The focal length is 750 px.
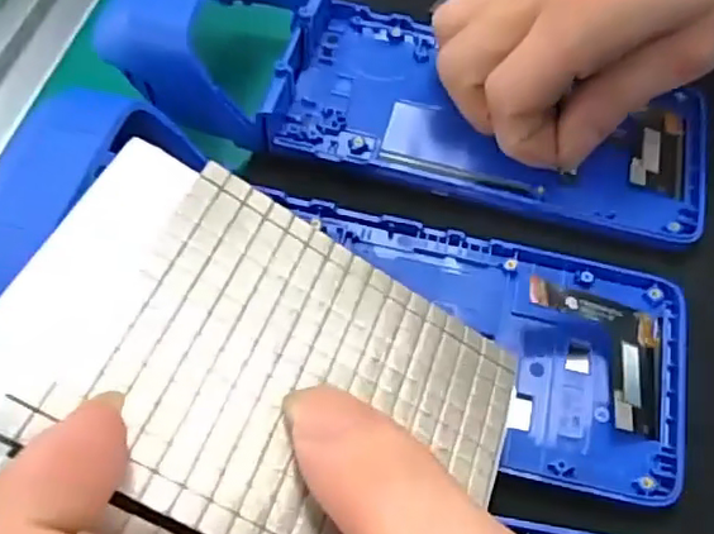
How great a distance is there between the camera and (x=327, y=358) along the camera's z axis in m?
0.18

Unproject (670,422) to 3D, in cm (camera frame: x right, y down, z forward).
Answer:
(10.0, 4.9, 23.1)

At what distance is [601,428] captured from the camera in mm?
230

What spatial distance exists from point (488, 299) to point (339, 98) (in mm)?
100

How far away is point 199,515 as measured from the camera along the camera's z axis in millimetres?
147

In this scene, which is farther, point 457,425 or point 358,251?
point 358,251

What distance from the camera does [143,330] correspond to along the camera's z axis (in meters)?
0.16

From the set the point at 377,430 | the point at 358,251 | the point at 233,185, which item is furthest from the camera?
the point at 358,251

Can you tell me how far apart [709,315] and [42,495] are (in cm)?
22.2

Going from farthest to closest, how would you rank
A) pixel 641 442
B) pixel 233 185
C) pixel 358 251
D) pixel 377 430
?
pixel 358 251 > pixel 641 442 > pixel 233 185 > pixel 377 430

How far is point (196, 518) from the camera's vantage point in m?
0.15

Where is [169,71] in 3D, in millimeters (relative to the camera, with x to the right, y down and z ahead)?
(-64, -67, 262)

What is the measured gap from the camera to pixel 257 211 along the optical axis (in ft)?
0.60

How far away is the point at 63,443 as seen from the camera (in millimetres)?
130

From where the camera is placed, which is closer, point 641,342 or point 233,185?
point 233,185

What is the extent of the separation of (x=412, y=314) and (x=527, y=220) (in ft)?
0.32

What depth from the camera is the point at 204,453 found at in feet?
0.51

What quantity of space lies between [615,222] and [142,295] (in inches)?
6.99

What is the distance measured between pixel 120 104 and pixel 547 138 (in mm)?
142

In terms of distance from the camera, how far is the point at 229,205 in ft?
0.60

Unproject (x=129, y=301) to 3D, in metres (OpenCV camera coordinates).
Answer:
(-0.048, 0.007, 0.161)

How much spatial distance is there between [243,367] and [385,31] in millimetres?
191
